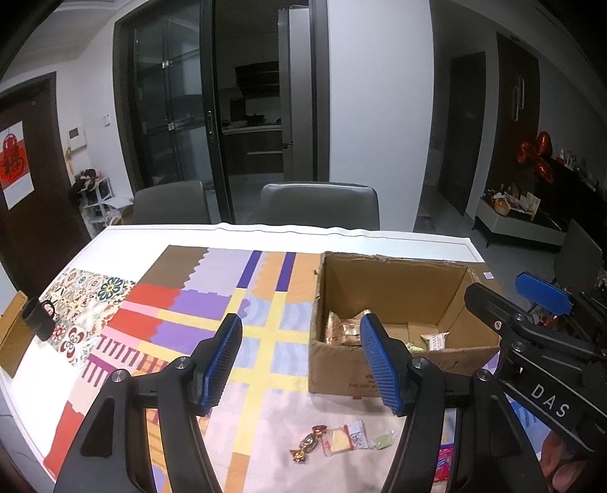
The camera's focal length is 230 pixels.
Operator: Tell me how far into the scene point (450, 214) sits, measured from the camera.
Robot: About 2.36m.
Operator: Estimate how far from the lens point (486, 214) is.
Robot: About 1.78m.
Operator: Using depth, how far is point (450, 214) from point (315, 143)?
Robot: About 2.07m.
Operator: I want to know how far point (231, 338) is from the camera.
Robot: About 0.10m.
Operator: Which lies at a shorter distance from the camera: point (315, 143) or point (321, 420)?
Robot: Point (321, 420).
Operator: Please compute the straight-line distance between point (485, 205) and point (321, 420).
Robot: About 2.51m.
Operator: Need depth of point (485, 205) from the camera.
Robot: About 1.78m.
